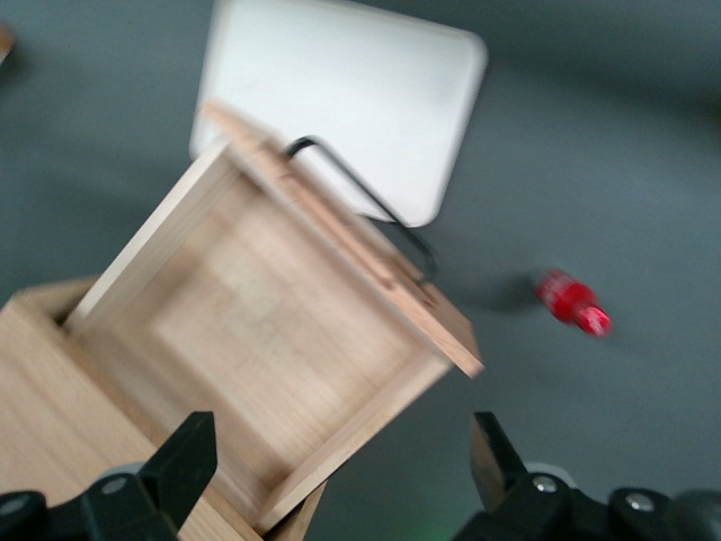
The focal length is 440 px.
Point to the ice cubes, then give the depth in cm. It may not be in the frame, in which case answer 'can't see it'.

can't see it

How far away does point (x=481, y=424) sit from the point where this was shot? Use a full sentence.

In camera coordinates, point (x=481, y=424) has a depth of 12.8 centimeters.

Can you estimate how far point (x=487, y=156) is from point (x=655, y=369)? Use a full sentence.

Going straight from point (x=655, y=369) to point (x=487, y=156) covers 38.7 centimeters.

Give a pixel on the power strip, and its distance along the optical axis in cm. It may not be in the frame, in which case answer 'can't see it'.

can't see it

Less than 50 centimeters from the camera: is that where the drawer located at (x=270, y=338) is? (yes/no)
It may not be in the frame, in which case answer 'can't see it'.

yes

